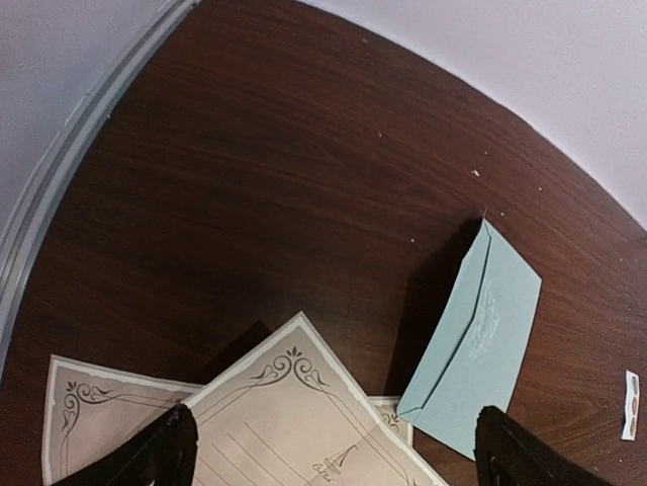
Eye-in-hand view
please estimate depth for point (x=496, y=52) 39.7 centimeters
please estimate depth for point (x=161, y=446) 7.1 centimeters
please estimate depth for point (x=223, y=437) 16.9 centimeters
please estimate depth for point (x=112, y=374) 17.1 centimeters
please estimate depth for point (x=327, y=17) 36.2 centimeters
